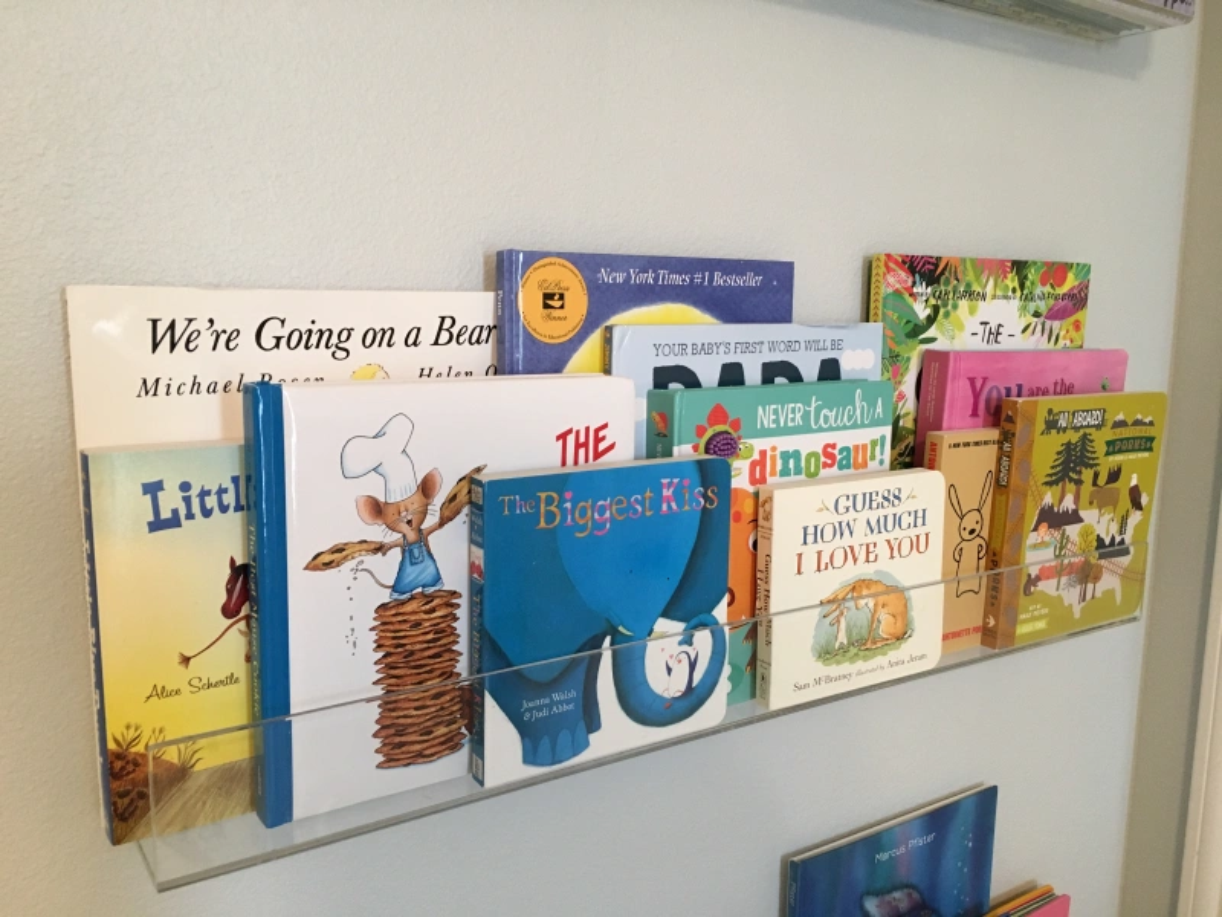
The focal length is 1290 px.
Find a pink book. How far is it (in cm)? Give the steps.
Pixel: (1002, 379)
Opposite edges: (920, 399), (1128, 359)
Apparent span = sqrt((1128 - 920)^2 + (399 - 359)^2) = 212 px
Physical span: about 15.5 cm
Distance = focal length * physical span / apparent span = 1290 * 15.5 / 212 = 94.3 cm
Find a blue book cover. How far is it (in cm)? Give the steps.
Pixel: (596, 610)
Opposite edges: (523, 778), (660, 460)
Apparent span = sqrt((660 - 523)^2 + (778 - 460)^2) = 346 px
Physical span: about 20.1 cm
Distance = focal length * physical span / apparent span = 1290 * 20.1 / 346 = 74.9 cm
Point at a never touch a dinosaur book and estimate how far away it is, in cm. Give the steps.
Pixel: (770, 457)
Opposite edges: (730, 702), (801, 384)
Apparent span = sqrt((801 - 730)^2 + (702 - 384)^2) = 326 px
Physical span: about 21.0 cm
Distance = focal length * physical span / apparent span = 1290 * 21.0 / 326 = 83.1 cm
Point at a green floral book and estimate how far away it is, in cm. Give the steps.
Pixel: (1070, 514)
Opposite edges: (1030, 642), (1106, 395)
Apparent span = sqrt((1106 - 1030)^2 + (642 - 395)^2) = 258 px
Physical span: about 19.3 cm
Distance = focal length * physical span / apparent span = 1290 * 19.3 / 258 = 96.5 cm
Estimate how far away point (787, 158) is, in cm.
88.7
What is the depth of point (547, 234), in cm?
79.7
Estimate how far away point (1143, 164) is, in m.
1.110
